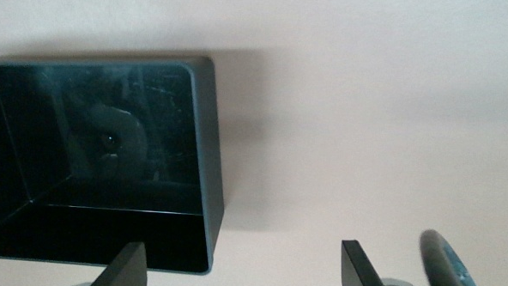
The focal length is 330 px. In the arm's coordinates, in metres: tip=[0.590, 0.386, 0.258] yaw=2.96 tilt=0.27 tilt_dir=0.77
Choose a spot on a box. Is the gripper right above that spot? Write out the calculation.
Box: at (204, 167)
Going straight down, the gripper lands at: (287, 106)
Error right in the picture ≈ -0.074 m
Error up in the picture ≈ -0.037 m
Picture right, in the arm's axes = (cos(yaw), sin(yaw)) = (cos(2.96), sin(2.96)) = (-0.984, 0.181)
Picture up, in the arm's axes = (-sin(yaw), cos(yaw)) = (-0.181, -0.984)
Move = error right × picture right + error up × picture up = -0.074 × (-0.984, 0.181) + (-0.037) × (-0.181, -0.984) = (0.080, 0.023) m
Goal = tip + move = (0.590, 0.386) + (0.080, 0.023) = (0.670, 0.409) m
Length of the move = √(0.080² + 0.023²) = 0.083 m
Lined up (within 0.02 m)? 0.083 ≥ 0.02, so no
